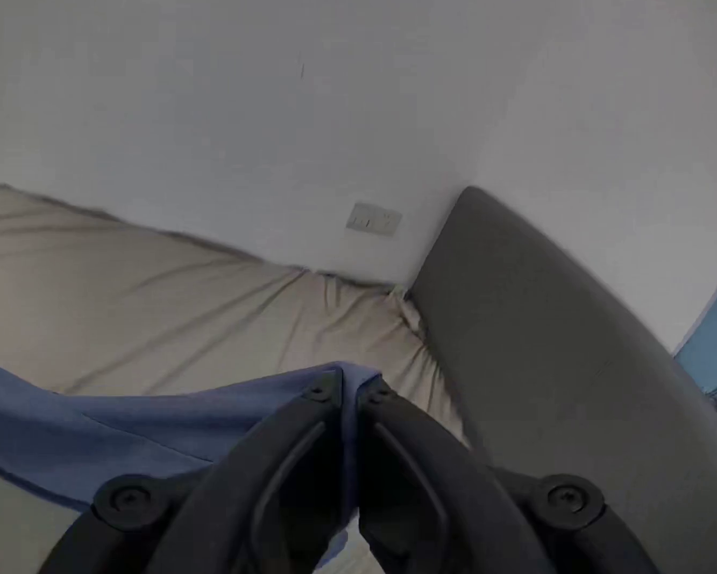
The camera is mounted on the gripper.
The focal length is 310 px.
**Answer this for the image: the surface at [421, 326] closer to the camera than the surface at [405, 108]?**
no

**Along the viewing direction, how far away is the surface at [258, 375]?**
Roughly 66.2 cm.

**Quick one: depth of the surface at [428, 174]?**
Looks like 96.3 cm.

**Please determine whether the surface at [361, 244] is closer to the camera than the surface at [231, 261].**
no

